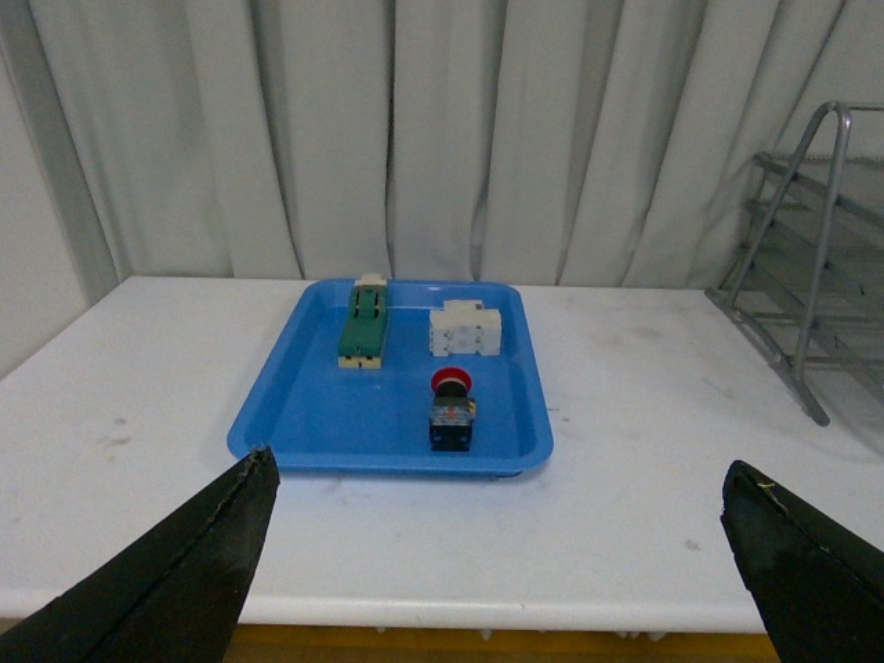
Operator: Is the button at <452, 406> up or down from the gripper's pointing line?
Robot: down
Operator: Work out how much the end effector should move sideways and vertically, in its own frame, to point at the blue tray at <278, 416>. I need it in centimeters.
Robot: 15.7 cm to the left / 24.2 cm down
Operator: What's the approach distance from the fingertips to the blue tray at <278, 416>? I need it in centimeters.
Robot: 32.2 cm
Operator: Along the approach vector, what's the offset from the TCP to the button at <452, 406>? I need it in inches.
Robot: 11.9 in
